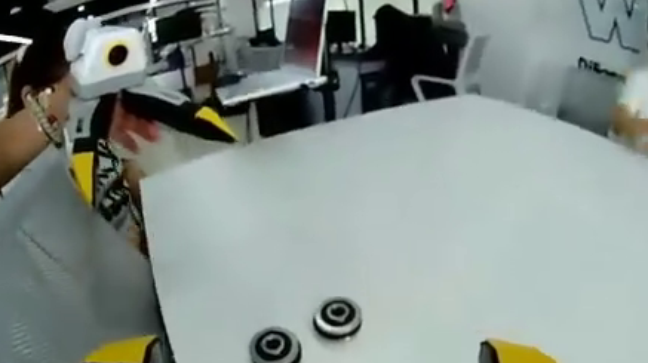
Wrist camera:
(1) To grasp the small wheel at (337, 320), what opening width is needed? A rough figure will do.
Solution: Edge to edge, the small wheel at (337, 320) spans 4 cm.
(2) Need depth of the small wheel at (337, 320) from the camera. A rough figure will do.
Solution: Judging by eye, the small wheel at (337, 320) is 26 cm from the camera.
